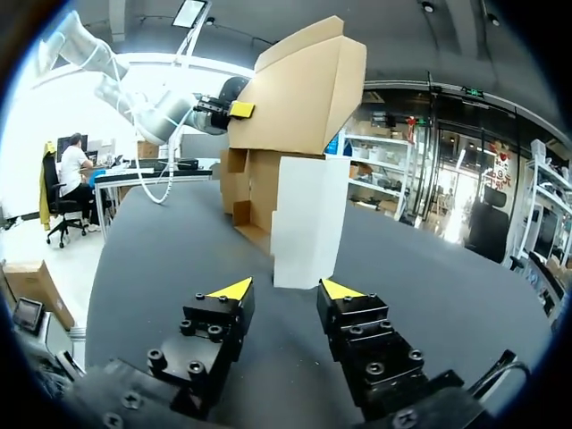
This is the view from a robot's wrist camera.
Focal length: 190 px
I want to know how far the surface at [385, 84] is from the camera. around 241 cm
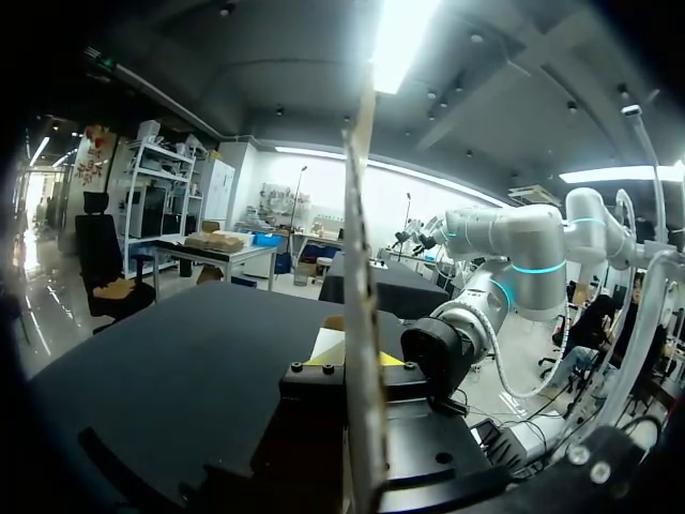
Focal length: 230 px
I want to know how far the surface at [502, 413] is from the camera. around 109 cm
